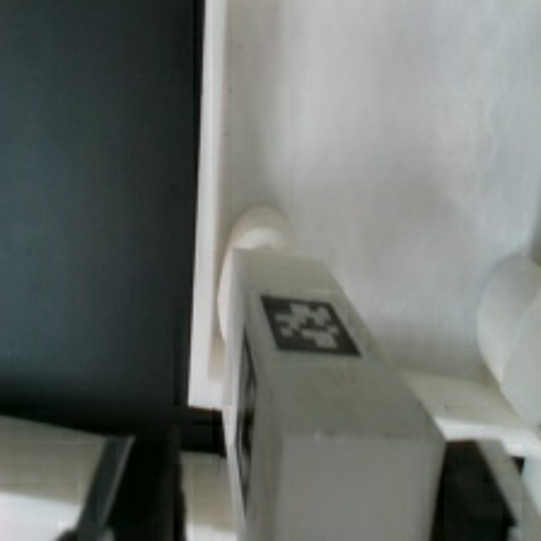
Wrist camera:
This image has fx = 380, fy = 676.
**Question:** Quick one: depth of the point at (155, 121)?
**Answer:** 154 millimetres

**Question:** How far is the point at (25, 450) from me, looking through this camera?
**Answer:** 159 millimetres

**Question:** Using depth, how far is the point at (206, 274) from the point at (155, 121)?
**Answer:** 46 millimetres

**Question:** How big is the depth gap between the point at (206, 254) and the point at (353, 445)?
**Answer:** 68 millimetres

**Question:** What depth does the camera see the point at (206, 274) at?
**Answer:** 134 millimetres

